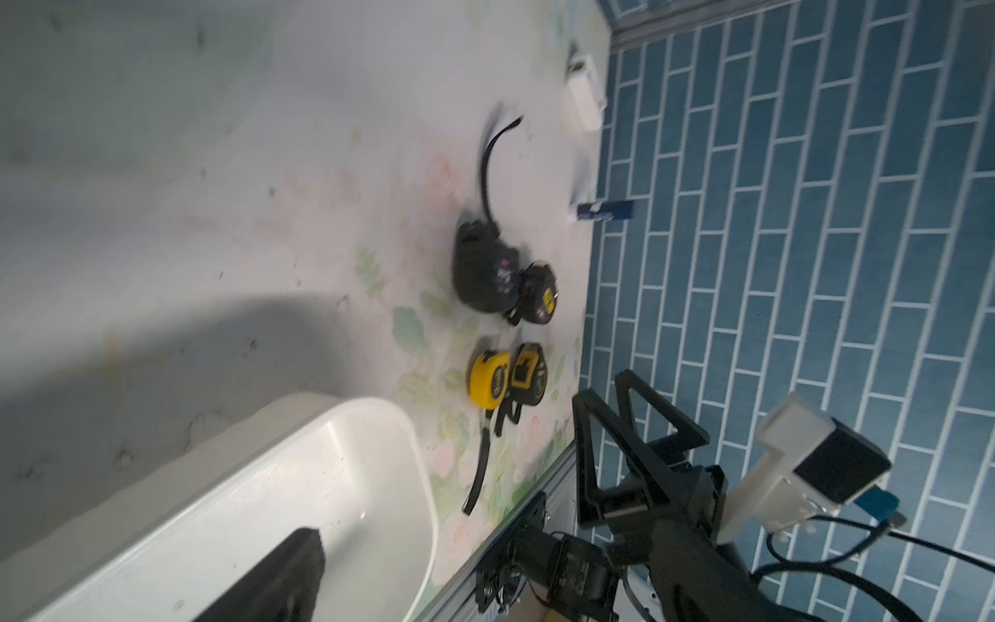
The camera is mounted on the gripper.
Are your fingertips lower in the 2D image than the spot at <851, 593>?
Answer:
no
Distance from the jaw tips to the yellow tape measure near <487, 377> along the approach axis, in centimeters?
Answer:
24.3 cm
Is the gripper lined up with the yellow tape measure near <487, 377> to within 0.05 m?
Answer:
no
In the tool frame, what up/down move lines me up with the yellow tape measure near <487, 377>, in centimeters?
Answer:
11.5 cm down
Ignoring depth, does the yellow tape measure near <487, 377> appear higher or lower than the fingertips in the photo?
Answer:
higher
